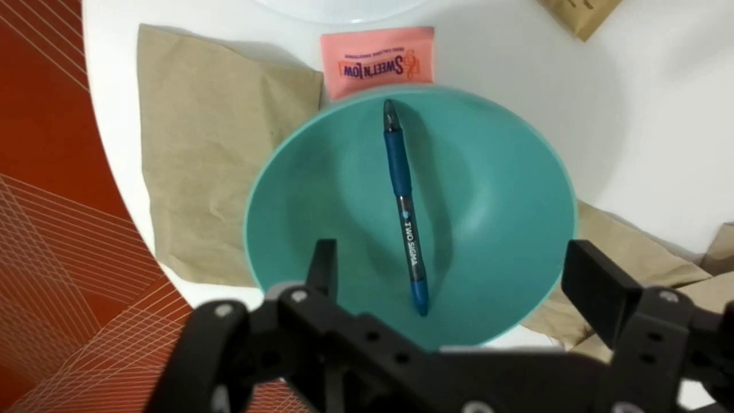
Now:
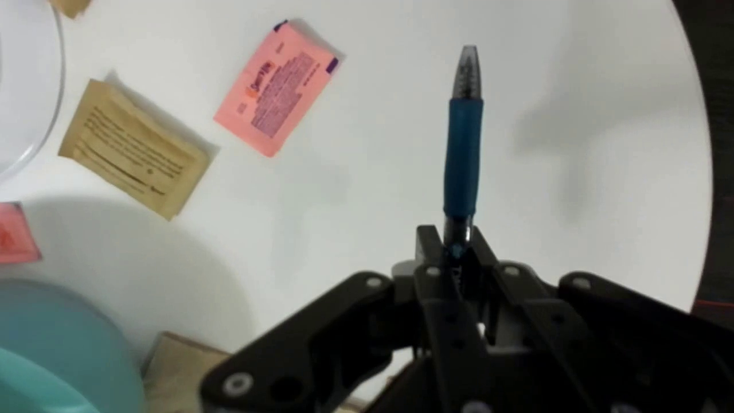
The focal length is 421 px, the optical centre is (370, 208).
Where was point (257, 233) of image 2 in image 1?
[667, 63]
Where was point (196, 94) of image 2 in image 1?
out of view
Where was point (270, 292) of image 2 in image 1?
[649, 135]
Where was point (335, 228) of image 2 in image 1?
out of view
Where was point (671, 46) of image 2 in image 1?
out of view
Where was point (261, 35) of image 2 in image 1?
out of view
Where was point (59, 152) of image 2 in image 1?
out of view
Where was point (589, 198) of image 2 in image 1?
out of view
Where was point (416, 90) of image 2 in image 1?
out of view
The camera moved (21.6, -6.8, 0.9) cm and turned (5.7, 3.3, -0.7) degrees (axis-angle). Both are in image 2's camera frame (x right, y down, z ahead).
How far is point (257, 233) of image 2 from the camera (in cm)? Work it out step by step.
Same point in image 1: (667, 63)
Lens distortion: small
With the camera's turn undone = (667, 63) rotated by (-5.7, -3.3, 0.7) degrees = (626, 116)
Disparity in x = 626 - 257 = 369 px
Pixels from centre = 626 - 370 = 256 px
Depth = (focal length * move right - pixels from centre * move ahead) / disparity = (421 * 21.6 - 256 * 0.9) / 369 = (9093.6 - 230.4) / 369 = 8863.2 / 369 = 24.0 cm
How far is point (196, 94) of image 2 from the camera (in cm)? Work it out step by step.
Same point in image 1: out of view, so can't triangulate
Estimated depth ≈ 20.6 cm
